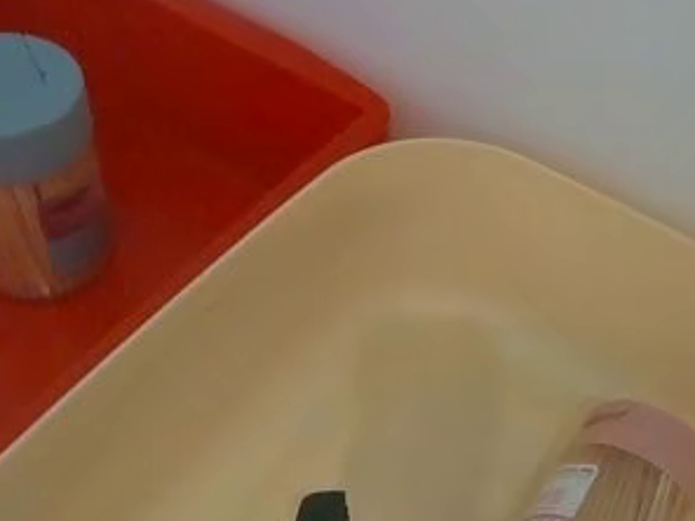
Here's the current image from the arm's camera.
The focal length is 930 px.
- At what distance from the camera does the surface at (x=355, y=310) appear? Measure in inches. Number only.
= 13.4
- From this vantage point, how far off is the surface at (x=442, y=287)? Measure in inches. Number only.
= 13.6
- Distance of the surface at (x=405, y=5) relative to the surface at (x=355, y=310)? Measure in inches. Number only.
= 4.3
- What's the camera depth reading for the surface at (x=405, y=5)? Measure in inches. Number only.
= 13.1
